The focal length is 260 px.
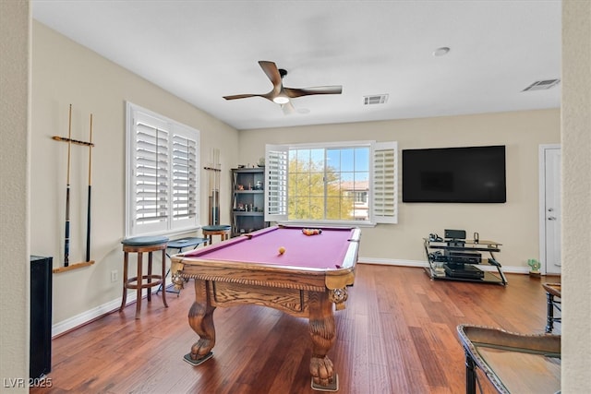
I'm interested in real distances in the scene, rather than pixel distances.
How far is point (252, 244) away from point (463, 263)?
3.36 m

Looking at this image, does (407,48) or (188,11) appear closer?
(188,11)

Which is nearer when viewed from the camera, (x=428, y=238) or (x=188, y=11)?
(x=188, y=11)

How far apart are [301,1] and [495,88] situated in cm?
301

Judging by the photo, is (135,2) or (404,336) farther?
(404,336)

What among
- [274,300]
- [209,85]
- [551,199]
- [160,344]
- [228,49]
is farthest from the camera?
[551,199]

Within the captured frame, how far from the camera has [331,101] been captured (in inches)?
157

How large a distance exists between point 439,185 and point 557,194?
69.1 inches

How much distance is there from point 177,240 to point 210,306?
1.96 metres

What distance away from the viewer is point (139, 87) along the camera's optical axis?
3.18 metres

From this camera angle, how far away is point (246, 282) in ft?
5.81

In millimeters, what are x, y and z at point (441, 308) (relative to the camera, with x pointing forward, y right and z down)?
(2947, 1656, 1264)

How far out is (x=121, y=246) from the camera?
2.96 m

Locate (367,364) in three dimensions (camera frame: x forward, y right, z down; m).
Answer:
(1.93, 0.53, 1.24)

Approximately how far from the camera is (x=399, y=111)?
439 centimetres

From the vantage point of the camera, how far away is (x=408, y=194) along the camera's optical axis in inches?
186

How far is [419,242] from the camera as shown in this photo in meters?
4.73

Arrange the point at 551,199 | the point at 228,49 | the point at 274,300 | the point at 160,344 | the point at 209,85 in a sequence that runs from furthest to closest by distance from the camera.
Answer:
the point at 551,199 → the point at 209,85 → the point at 228,49 → the point at 160,344 → the point at 274,300

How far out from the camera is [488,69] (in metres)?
2.97

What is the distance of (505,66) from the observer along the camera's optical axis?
2904mm

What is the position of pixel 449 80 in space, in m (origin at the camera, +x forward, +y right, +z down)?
(3.25, 1.92, -1.45)

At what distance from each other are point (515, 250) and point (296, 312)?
177 inches

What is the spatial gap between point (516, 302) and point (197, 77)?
4.73 meters
